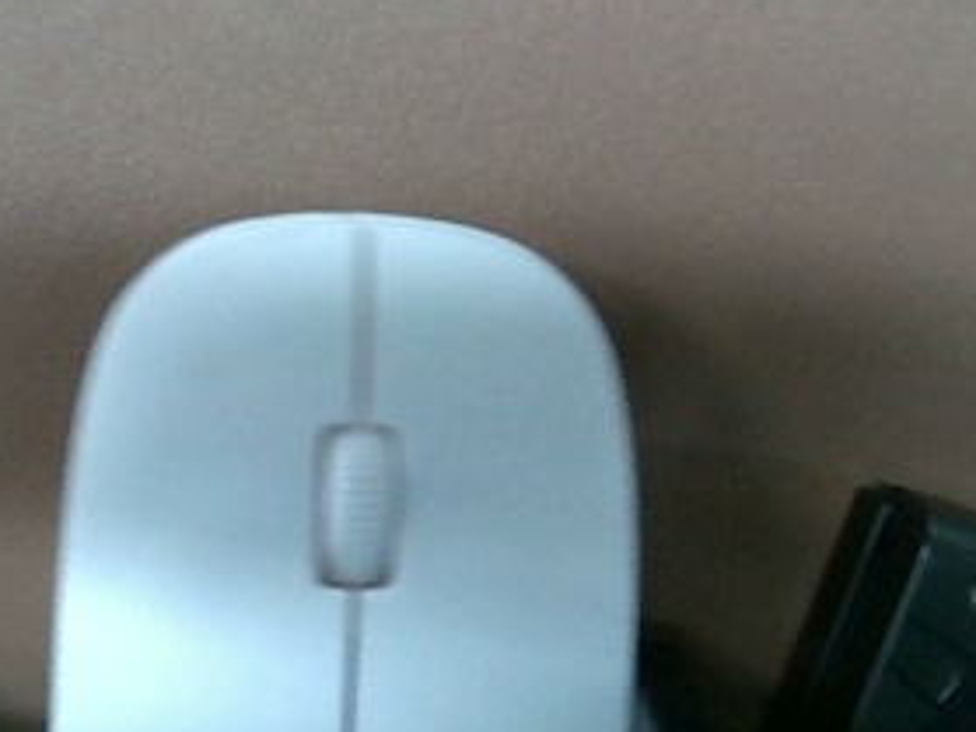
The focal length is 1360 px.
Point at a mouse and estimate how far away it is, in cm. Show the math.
Position in the image: (348, 537)
Edges: (57, 604), (634, 604)
Size in pixels = 634 - 57 = 577 px
Physical size ~ 5.8 cm
Depth = focal length * physical size / size in pixels = 1360 * 5.8 / 577 = 13.7 cm
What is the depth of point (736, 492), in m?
0.16
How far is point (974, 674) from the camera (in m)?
0.15
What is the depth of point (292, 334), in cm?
13.7
